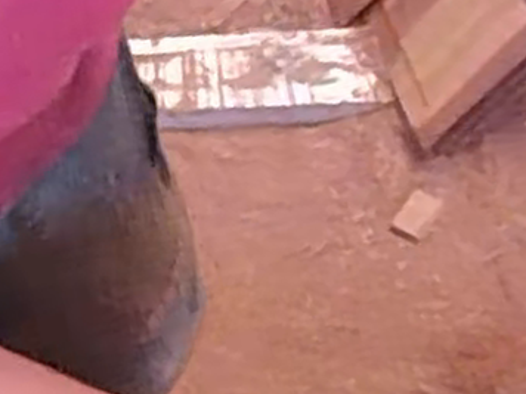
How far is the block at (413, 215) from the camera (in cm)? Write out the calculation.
Edge pixels: (429, 193), (403, 236)
Real size ≈ 6.5 cm
Apparent size = √((429 − 403)² + (236 − 193)²) = 50 px
Focal length ≈ 1150 px
Distance = focal length × real size ÷ apparent size = 1150 × 6.5 ÷ 50 = 149.5 cm
